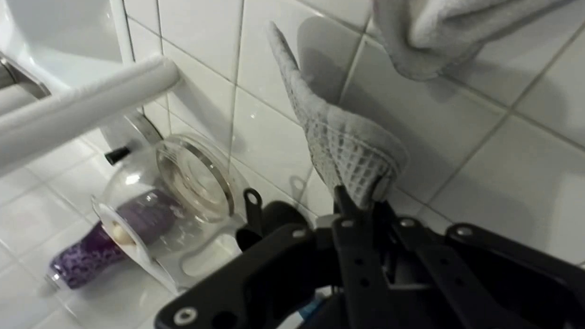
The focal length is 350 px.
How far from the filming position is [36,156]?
0.326 meters

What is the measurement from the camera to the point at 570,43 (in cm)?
18.4

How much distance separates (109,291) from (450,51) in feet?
2.068

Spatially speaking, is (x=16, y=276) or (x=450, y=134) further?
(x=16, y=276)

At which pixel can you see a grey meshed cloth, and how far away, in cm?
[343,149], 15.1 cm

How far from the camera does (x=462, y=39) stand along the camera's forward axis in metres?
0.191

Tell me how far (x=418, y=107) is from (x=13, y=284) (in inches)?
26.05

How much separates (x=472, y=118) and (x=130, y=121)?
459 millimetres

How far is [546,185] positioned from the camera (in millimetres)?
233

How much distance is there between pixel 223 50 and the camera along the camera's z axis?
1.135 feet

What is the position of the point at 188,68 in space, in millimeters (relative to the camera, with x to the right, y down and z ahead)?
(-119, -110, 399)

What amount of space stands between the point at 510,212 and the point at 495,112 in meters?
0.085

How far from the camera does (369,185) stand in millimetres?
150

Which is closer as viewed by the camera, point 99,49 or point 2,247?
point 99,49

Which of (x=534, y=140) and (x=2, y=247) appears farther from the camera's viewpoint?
(x=2, y=247)

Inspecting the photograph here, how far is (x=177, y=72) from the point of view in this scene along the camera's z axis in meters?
0.415

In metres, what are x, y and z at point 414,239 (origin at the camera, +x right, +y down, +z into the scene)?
(0.041, 0.025, 0.116)

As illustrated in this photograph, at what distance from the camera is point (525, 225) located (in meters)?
0.259
